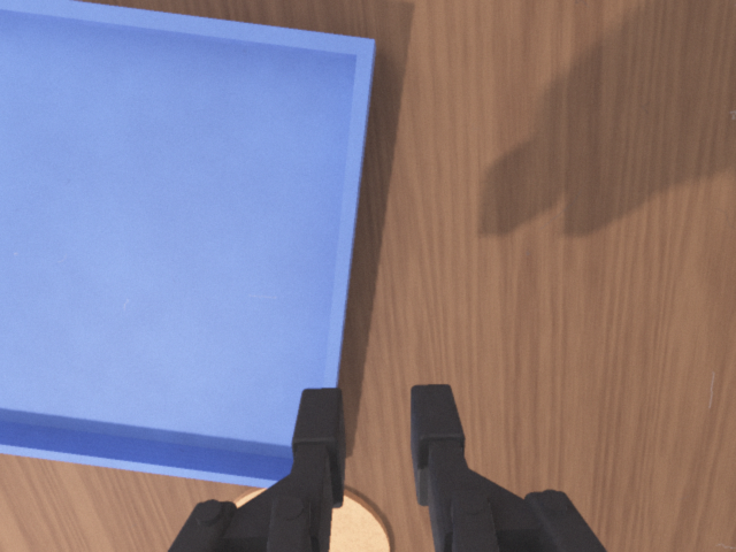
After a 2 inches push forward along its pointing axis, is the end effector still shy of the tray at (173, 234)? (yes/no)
Yes.
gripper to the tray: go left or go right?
Left.
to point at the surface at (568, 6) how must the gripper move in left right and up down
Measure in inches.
Right by 2.5 inches / up by 4.2 inches.
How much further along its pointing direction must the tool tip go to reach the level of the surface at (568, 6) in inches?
2.9 inches.
